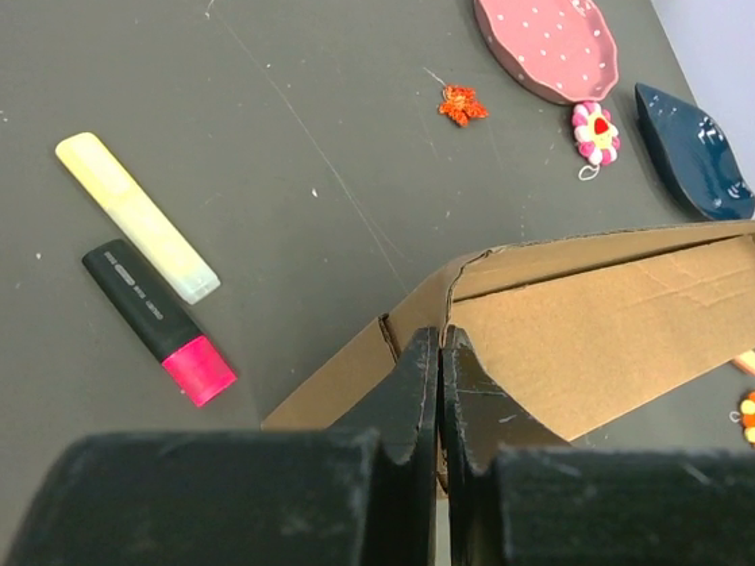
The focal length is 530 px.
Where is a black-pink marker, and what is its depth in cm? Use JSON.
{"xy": [158, 322], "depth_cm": 29.0}
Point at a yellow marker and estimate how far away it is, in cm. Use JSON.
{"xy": [135, 215], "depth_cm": 30.3}
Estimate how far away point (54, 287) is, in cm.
28.3
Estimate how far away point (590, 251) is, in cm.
20.3
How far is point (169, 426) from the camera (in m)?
0.290
